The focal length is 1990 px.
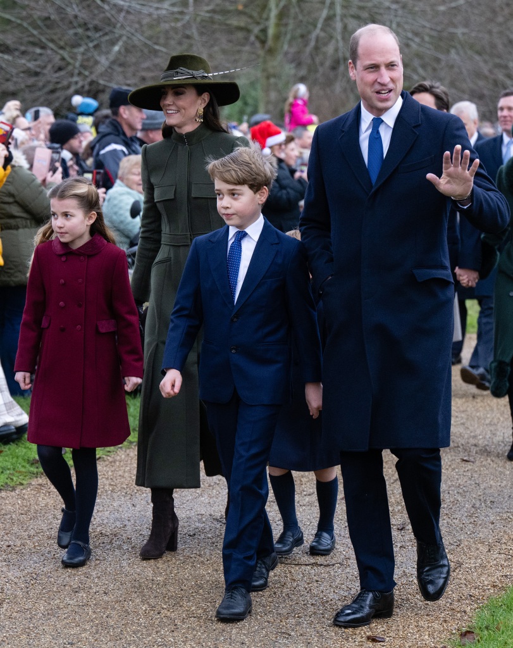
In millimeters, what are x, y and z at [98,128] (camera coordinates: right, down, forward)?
(-1430, -1772, 18031)

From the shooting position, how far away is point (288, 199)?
1680cm

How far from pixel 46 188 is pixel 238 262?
8.01m

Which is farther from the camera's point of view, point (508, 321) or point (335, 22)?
point (335, 22)

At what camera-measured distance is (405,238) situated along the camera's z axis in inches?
283

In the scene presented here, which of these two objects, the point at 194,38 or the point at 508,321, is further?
the point at 194,38

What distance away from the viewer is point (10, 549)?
9.55m

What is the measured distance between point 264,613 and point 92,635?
766 millimetres

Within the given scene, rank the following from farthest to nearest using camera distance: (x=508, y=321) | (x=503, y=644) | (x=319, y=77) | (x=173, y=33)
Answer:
(x=319, y=77)
(x=173, y=33)
(x=508, y=321)
(x=503, y=644)

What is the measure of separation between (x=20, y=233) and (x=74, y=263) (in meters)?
5.12

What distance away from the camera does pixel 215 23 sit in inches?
1608

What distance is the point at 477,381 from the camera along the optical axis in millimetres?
17109

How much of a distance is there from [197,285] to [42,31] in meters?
29.8

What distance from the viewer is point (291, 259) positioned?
313 inches

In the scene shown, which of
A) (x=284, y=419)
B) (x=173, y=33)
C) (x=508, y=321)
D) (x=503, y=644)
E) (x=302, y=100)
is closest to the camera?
(x=503, y=644)

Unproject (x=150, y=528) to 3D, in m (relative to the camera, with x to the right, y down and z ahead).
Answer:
(-0.55, 1.06, 10.27)

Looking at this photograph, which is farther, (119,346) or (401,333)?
(119,346)

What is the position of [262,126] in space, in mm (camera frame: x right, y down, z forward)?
(60, -1861, 18750)

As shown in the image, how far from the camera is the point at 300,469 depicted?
9.01 metres

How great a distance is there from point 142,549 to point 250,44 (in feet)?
112

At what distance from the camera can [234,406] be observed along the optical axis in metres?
7.95

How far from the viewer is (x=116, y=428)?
924 centimetres

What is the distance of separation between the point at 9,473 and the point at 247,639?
201 inches
